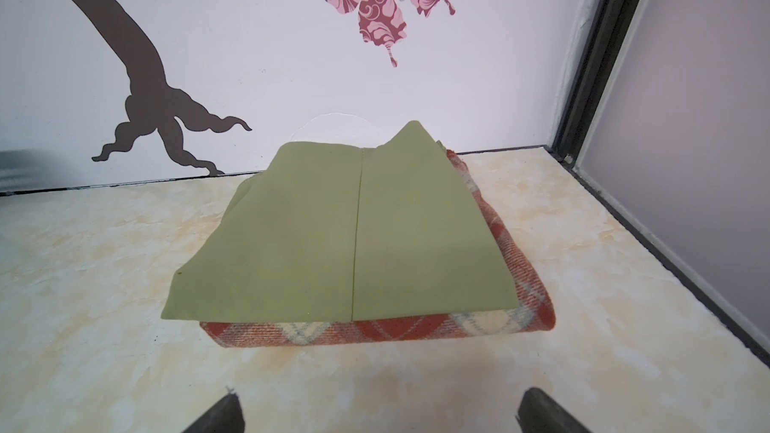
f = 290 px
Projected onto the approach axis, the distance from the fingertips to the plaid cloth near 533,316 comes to 9 centimeters.
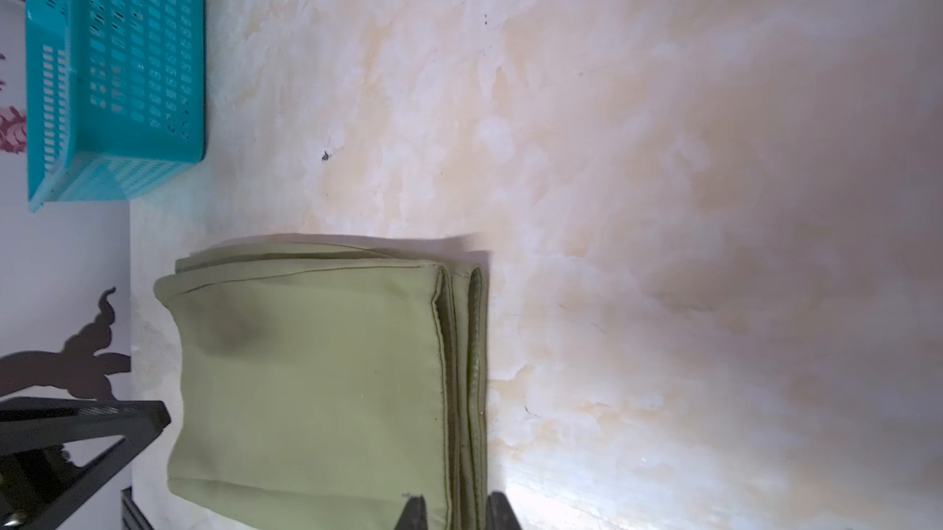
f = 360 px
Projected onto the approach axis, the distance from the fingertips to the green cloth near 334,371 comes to 12 centimeters.
